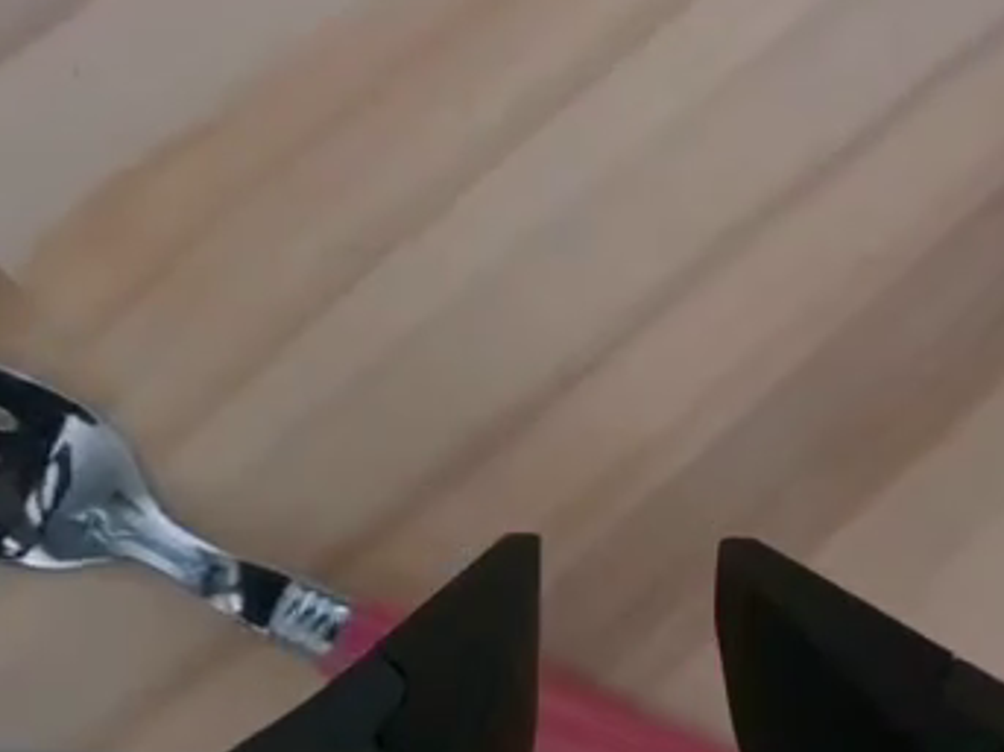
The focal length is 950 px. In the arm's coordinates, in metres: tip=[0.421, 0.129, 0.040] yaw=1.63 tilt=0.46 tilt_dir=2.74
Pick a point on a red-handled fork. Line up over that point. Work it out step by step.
Red-handled fork: pixel (112, 522)
Spot straight below the gripper: (558, 558)
Gap right in the picture ≈ -0.067 m
Gap up in the picture ≈ 0.007 m
Picture right, in the arm's axes = (cos(yaw), sin(yaw)) = (cos(1.63), sin(1.63)) = (-0.059, 0.998)
Picture up, in the arm's axes = (-sin(yaw), cos(yaw)) = (-0.998, -0.059)
Move = gap right * picture right + gap up * picture up = -0.067 * (-0.059, 0.998) + 0.007 * (-0.998, -0.059) = (-0.003, -0.067) m
New position = tip + move = (0.421, 0.129) + (-0.003, -0.067) = (0.418, 0.062) m
Length of the move = sqrt((-0.003)^2 + (-0.067)^2) = 0.067 m
Lined up to begin with (within 0.02 m)? 0.067 >= 0.02, so no
